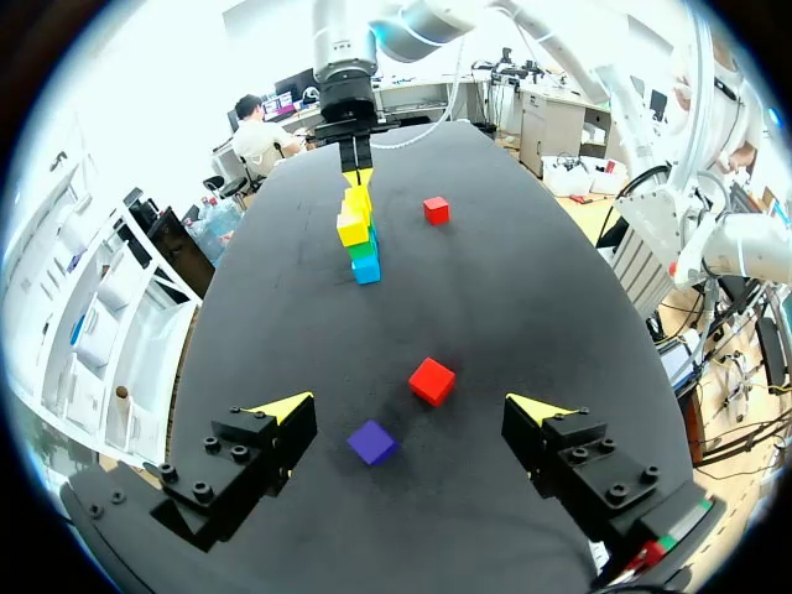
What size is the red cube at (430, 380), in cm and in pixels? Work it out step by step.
Physical size ≈ 3.5 cm
Endpoints: (416, 371), (448, 392)
Size in pixels = √((448 − 416)² + (392 − 371)²) = 38 px
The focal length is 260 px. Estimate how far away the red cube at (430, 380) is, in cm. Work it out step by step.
Depth = focal length × physical size ÷ size in pixels = 260 × 3.5 ÷ 38 = 23.9 cm
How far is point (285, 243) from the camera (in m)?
0.432
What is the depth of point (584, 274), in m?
0.298
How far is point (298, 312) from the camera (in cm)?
32.9
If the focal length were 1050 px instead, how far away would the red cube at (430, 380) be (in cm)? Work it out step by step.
Depth = focal length × physical size ÷ size in pixels = 1050 × 3.5 ÷ 38 = 96.7 cm
